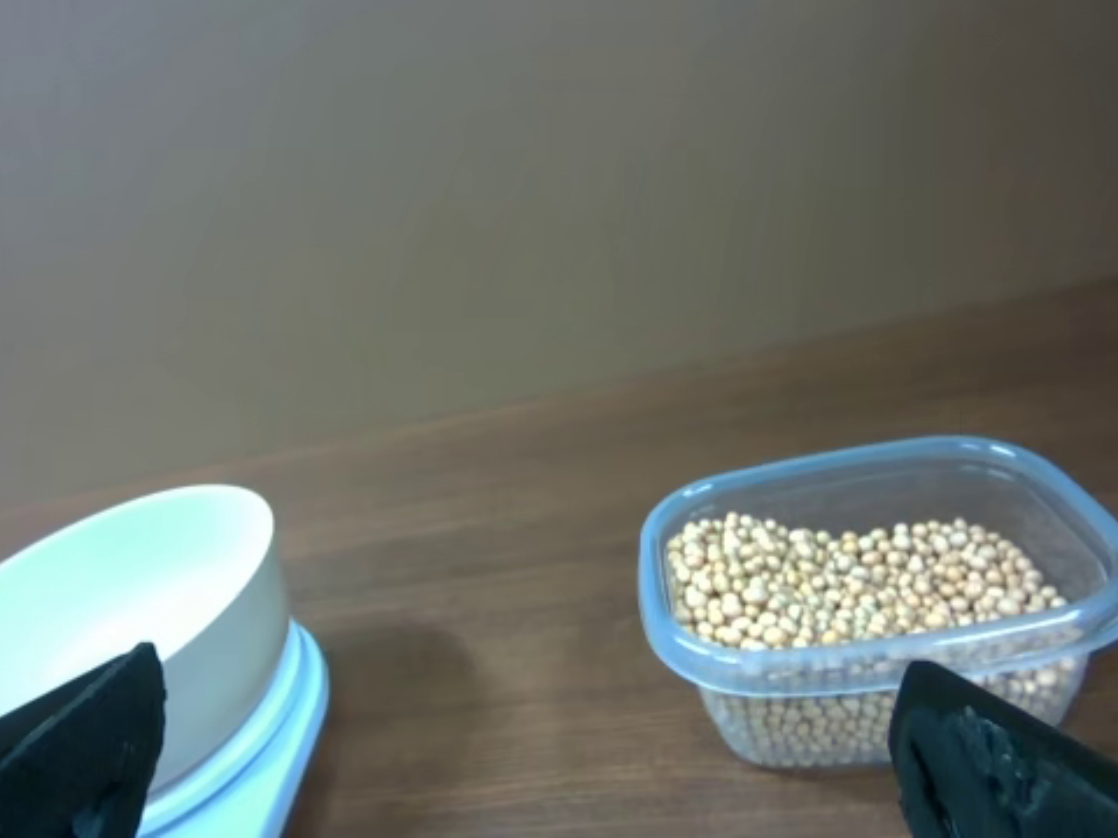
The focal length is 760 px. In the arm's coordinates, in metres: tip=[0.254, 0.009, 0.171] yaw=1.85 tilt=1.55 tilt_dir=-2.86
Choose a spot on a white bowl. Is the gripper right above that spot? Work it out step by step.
White bowl: at (157, 571)
Where the gripper would land: below the picture
Error right in the picture ≈ -0.233 m
Error up in the picture ≈ 0.248 m
Picture right, in the arm's axes = (cos(yaw), sin(yaw)) = (cos(1.85), sin(1.85)) = (-0.276, 0.961)
Picture up, in the arm's axes = (-sin(yaw), cos(yaw)) = (-0.961, -0.276)
Move = error right × picture right + error up × picture up = -0.233 × (-0.276, 0.961) + 0.248 × (-0.961, -0.276) = (-0.174, -0.292) m
Target = tip + move = (0.254, 0.009) + (-0.174, -0.292) = (0.080, -0.283) m
Length of the move = √((-0.174)² + (-0.292)²) = 0.340 m
Lined up (within 0.02 m)? 0.340 ≥ 0.02, so no
